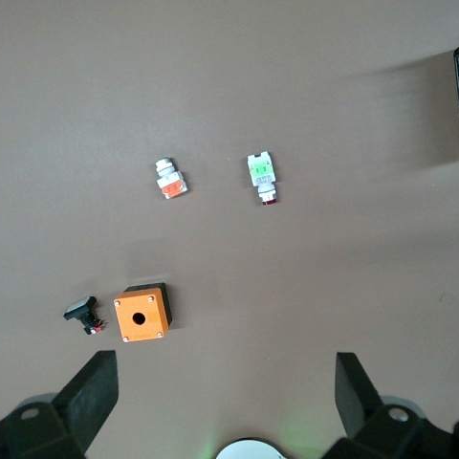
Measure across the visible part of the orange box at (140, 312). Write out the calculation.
Real span ≈ 8.5 cm
Endpoints: (117, 317), (168, 307)
Apparent span = √((168 − 117)² + (317 − 307)²) = 52 px
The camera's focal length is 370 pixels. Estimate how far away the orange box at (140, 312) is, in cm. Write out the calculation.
Distance = focal length × real span / apparent span = 370 × 8.5 / 52 = 60.5 cm
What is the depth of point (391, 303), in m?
0.660
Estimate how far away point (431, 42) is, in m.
0.575
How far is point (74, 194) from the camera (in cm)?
64.1
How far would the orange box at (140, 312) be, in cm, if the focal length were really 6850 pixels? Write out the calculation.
Distance = focal length × real span / apparent span = 6850 × 8.5 / 52 = 1119.7 cm
